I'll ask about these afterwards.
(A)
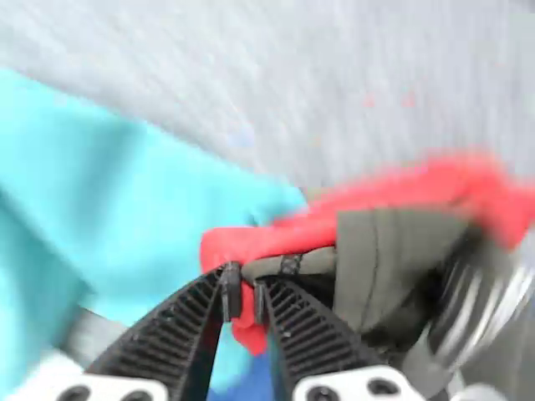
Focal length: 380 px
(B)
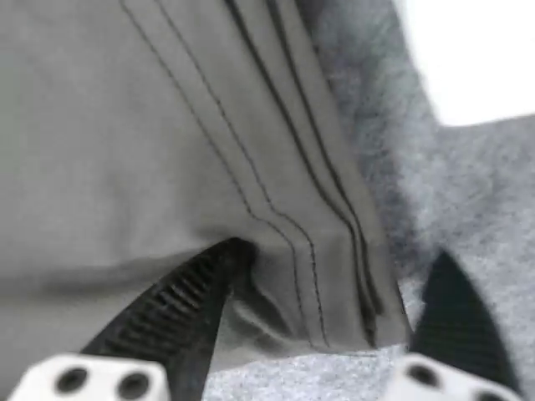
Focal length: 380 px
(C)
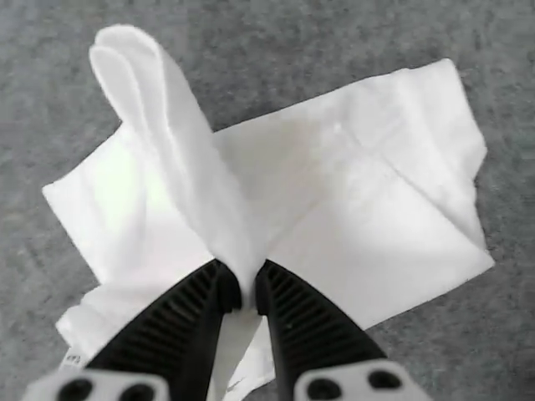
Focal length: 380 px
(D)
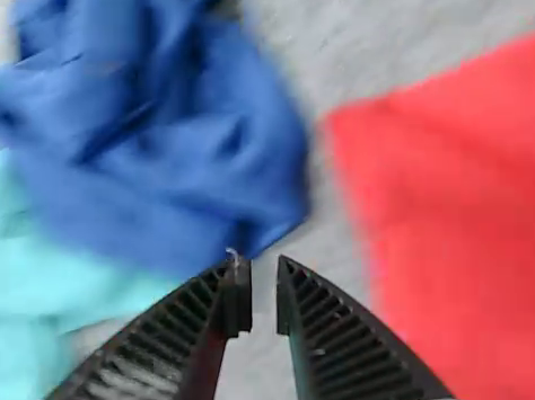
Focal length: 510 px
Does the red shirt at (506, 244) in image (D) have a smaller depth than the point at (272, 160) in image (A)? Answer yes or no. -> yes
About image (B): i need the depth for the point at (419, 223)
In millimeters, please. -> 108
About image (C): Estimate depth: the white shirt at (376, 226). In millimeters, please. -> 197
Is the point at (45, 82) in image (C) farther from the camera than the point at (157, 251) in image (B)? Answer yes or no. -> yes
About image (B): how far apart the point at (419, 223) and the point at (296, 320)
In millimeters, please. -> 51
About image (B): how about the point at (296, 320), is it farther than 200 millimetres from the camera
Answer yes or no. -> no
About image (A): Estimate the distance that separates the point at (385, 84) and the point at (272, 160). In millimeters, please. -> 88
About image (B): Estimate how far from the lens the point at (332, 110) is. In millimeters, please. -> 92
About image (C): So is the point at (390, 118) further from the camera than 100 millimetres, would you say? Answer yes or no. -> yes
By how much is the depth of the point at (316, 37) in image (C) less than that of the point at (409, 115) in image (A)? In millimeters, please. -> 45
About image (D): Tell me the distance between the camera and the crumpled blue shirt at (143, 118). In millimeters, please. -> 251
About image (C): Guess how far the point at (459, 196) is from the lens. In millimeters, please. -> 203
